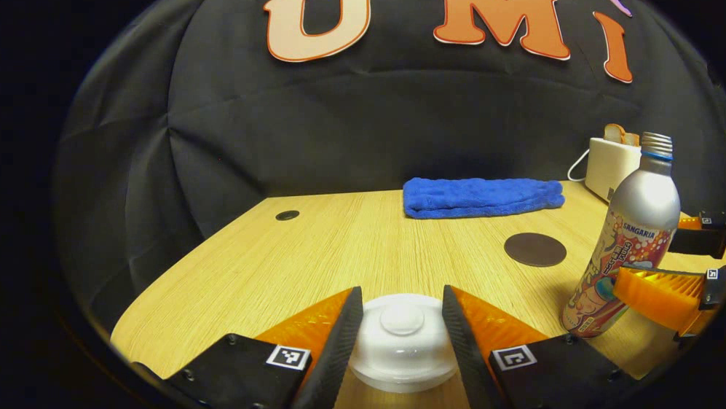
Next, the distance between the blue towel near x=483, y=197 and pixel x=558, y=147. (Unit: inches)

I'd say 12.2 inches.

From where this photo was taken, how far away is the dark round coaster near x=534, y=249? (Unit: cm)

It's roughly 26.3 centimeters from the lens.

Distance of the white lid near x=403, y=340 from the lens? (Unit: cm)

It's about 11.3 centimeters away.

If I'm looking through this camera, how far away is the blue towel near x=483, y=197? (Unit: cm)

42.0 centimeters or so.

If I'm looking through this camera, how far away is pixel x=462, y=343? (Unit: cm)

It's 8.2 centimeters away.

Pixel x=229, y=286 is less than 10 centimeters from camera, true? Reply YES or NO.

NO

